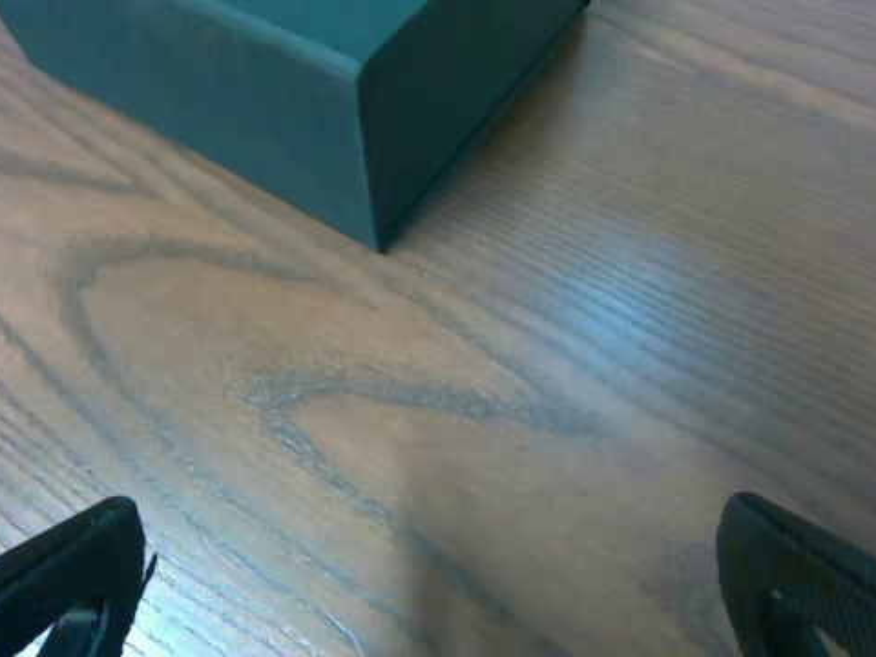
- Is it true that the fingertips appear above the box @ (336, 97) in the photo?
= no
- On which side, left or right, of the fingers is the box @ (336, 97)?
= left
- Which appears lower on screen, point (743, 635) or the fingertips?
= point (743, 635)
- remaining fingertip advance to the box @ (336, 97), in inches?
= 4.1
